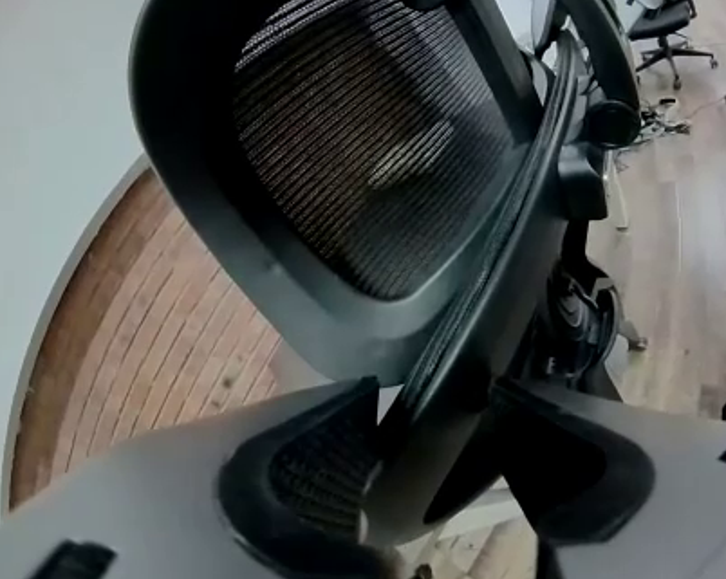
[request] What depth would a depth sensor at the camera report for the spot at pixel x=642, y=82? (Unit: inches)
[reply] 36.2 inches
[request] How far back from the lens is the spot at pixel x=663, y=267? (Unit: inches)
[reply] 25.8 inches
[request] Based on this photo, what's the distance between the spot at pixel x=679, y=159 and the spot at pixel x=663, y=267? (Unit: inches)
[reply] 26.2 inches
